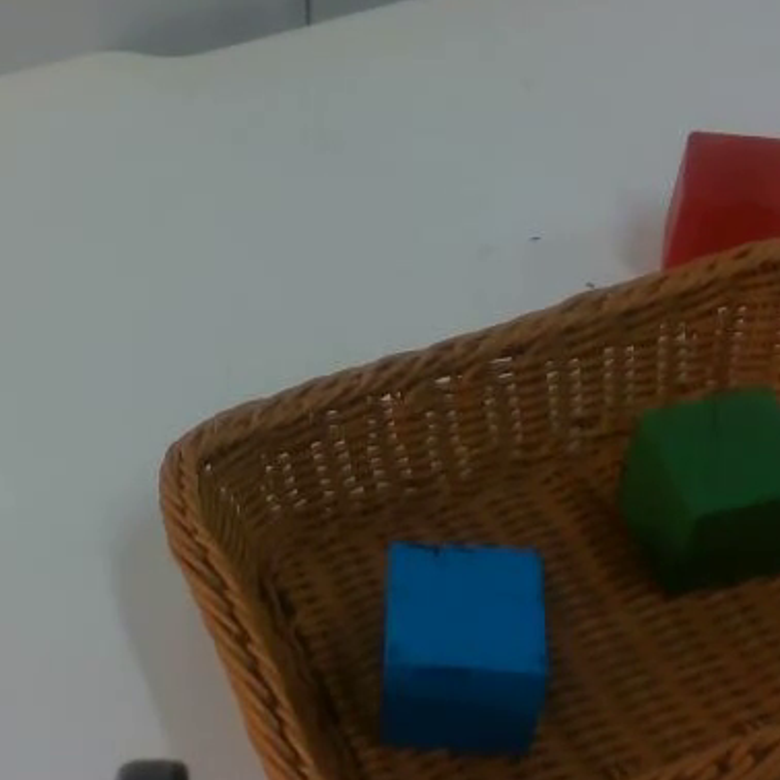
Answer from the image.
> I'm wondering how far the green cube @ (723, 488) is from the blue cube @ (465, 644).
10.9 centimetres
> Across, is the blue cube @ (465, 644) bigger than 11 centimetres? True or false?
False
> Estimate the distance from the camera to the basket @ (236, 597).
40.8 centimetres
